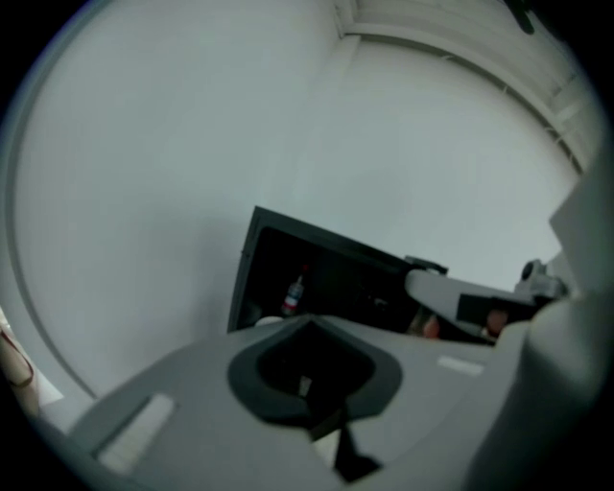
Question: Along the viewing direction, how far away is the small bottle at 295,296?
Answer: Depth: 21.4 inches.

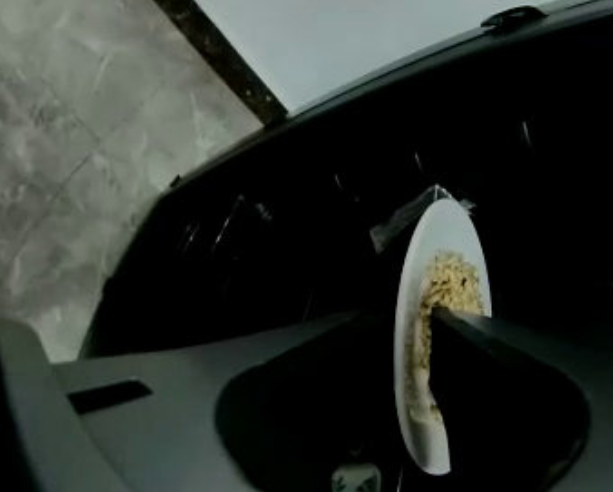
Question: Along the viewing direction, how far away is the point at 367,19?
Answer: Depth: 12.2 inches.

